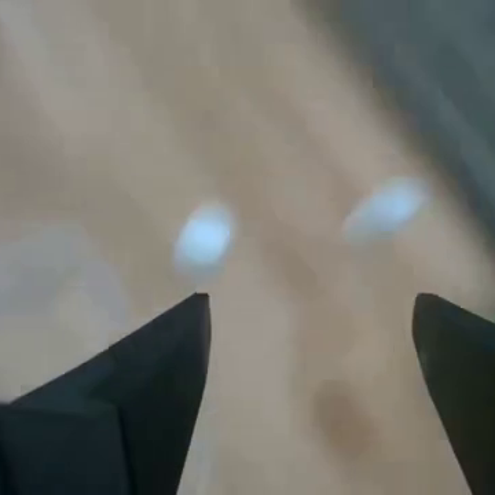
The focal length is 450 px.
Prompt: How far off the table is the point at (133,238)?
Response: 0.0 centimetres

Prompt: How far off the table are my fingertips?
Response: 29.9 centimetres

